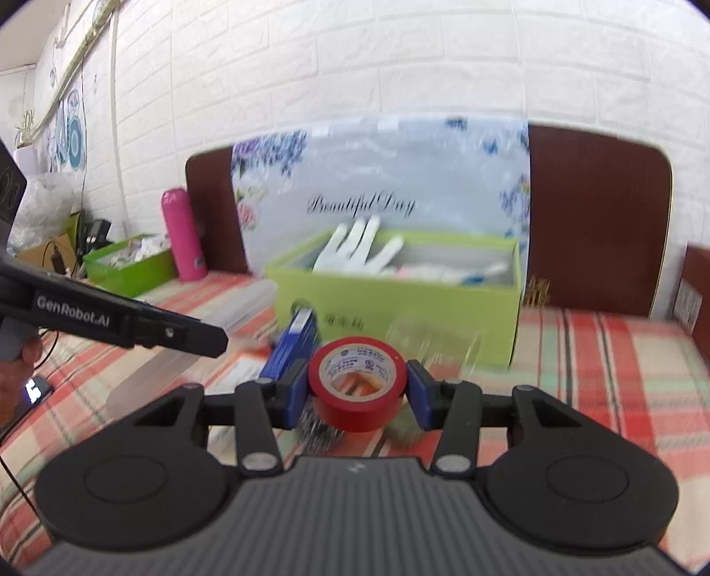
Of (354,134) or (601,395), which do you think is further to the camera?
(354,134)

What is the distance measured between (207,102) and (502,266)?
2.014 feet

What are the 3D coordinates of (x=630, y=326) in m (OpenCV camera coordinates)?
(0.350, 0.049, 0.312)

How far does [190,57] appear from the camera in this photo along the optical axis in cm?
51.0

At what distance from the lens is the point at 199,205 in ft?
2.051

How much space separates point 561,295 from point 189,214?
26.39 inches

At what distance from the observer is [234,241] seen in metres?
0.613

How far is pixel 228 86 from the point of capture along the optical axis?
19.89 inches

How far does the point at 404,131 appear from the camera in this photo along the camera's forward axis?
40.2cm

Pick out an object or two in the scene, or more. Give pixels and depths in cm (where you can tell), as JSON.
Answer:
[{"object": "red tape roll", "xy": [356, 385]}, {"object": "green tray", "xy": [129, 263]}, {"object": "green box", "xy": [399, 305], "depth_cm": 31.6}, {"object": "pink bottle", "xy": [182, 235], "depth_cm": 59.5}]

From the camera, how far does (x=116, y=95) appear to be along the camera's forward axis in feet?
2.165

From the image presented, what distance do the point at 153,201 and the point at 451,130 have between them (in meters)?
0.744

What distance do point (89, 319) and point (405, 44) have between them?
18.80 inches

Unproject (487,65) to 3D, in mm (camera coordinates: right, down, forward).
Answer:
(173, -293, 335)

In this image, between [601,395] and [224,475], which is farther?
[601,395]

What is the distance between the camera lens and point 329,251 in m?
0.456

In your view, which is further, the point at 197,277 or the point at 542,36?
the point at 197,277

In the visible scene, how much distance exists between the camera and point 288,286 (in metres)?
0.368
